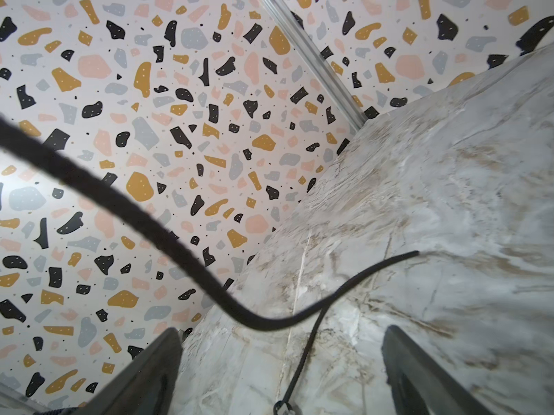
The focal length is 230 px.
Query: How far does the surface at (354, 390) lie from the point of view of this shot? Use m. Round it. Answer in JSON.
Result: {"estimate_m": 0.18}
Query: How do the surface at (494, 214) and the surface at (341, 28) compare, which is closer to the camera? Answer in JSON.
Result: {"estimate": "surface at (494, 214)"}
Query: Give the depth of the surface at (290, 314) relative to the camera. Use m. Round it. Answer in JSON.
Result: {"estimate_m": 0.31}
Query: Measure how far the surface at (196, 295) and the surface at (341, 28) are from each other. Use m. Round it. Answer in JSON.
Result: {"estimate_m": 0.70}
Query: Depth of the surface at (213, 76) minus depth of the surface at (431, 89)? Use m. Round it. Answer in JSON.
Result: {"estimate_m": 0.12}
